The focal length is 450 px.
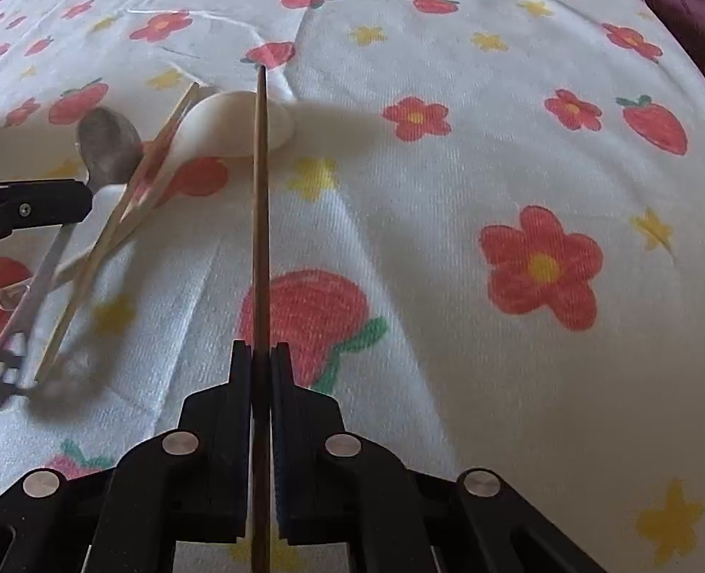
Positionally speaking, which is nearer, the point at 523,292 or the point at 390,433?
the point at 390,433

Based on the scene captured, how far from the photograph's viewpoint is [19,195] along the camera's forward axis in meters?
0.131

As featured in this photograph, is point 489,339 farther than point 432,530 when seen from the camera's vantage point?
Yes

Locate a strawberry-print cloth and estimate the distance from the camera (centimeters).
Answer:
(515,121), 21.2 centimeters

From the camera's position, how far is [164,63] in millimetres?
263

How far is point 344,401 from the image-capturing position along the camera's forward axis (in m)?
0.147

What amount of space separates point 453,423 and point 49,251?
193 millimetres

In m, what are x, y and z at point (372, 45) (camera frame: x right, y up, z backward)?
(0.019, 0.151, -0.254)

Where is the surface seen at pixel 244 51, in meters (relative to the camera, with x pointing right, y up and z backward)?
(-0.067, 0.157, -0.261)

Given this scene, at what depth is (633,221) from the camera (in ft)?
0.584

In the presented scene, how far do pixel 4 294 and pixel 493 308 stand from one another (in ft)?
0.670

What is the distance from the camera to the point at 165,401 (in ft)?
0.480

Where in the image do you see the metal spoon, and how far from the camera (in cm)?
(108, 139), 18.3 cm

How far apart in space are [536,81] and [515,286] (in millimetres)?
144

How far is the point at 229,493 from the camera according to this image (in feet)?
0.238

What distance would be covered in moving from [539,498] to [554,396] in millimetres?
36

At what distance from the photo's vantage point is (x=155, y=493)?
0.213 ft

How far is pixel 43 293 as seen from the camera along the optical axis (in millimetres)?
167

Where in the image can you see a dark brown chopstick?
(260,207)

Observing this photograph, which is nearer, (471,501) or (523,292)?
(471,501)
